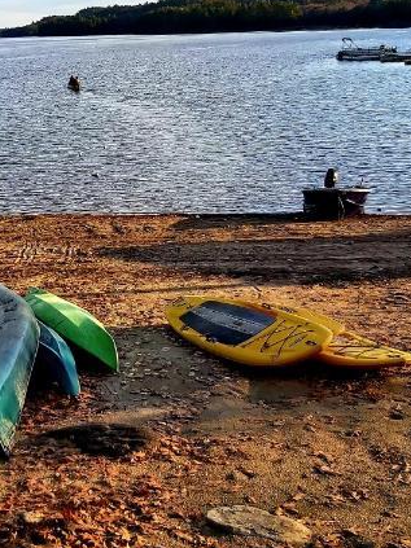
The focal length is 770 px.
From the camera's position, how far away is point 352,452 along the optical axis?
7.73 meters

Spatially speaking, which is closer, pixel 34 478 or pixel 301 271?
pixel 34 478

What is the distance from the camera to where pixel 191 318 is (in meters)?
11.0

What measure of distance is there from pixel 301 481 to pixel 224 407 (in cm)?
169

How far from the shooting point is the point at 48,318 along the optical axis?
9.98 metres

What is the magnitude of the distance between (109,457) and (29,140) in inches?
1223

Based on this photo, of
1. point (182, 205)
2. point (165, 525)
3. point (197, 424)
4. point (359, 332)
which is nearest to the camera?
point (165, 525)

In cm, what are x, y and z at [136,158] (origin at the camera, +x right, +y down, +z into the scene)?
(-283, -477, 3132)

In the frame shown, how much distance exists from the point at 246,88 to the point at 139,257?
49946 millimetres

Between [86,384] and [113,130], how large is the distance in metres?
32.2

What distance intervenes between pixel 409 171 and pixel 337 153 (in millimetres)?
4105

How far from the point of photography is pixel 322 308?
12.5 meters

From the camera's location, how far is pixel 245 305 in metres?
11.1

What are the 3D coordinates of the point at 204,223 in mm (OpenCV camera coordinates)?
(-45, -1302, 19610)

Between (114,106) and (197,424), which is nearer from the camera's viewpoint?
(197,424)

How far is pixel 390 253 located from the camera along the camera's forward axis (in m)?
16.6

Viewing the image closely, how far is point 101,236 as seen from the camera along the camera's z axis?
18014 millimetres

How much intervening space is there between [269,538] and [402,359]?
390 centimetres

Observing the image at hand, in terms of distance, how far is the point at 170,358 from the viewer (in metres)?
9.96

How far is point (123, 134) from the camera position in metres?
38.5

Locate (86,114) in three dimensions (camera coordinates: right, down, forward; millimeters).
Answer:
(-7549, -10117, 47548)

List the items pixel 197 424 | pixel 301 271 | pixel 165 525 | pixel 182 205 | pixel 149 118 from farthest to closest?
pixel 149 118, pixel 182 205, pixel 301 271, pixel 197 424, pixel 165 525

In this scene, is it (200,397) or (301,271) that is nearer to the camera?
(200,397)
